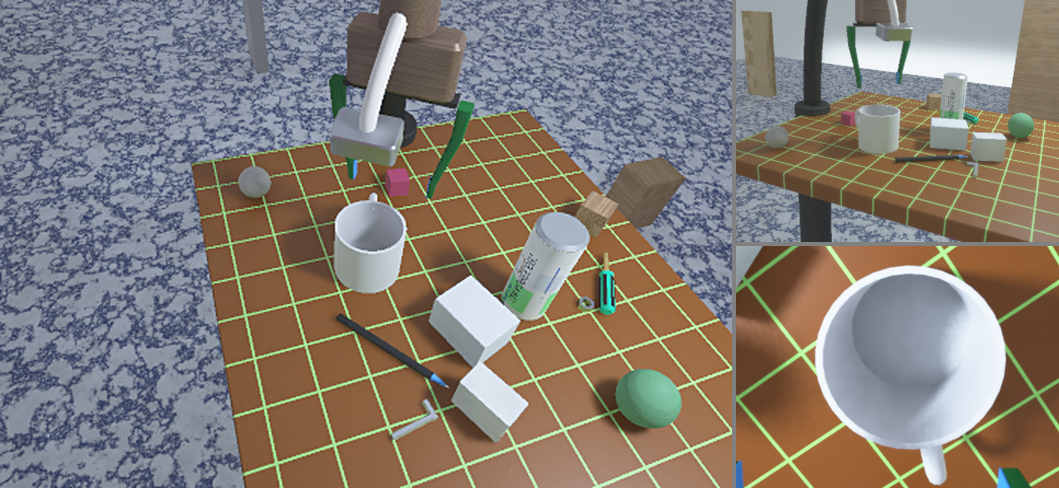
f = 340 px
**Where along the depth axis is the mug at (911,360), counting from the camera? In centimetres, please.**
It's about 22.0 cm away.

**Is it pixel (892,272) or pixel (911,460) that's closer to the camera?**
Pixel (892,272), I think.

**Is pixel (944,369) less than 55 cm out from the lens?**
Yes

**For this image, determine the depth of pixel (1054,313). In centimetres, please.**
It's roughly 21.1 cm from the lens.

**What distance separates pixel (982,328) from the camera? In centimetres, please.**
Approximately 17.1 cm.

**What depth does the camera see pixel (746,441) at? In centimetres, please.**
24.6 cm from the camera.

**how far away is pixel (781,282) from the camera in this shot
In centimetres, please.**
Somewhere near 21.3 cm.

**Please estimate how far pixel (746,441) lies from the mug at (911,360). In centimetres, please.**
I get 12.9 cm.

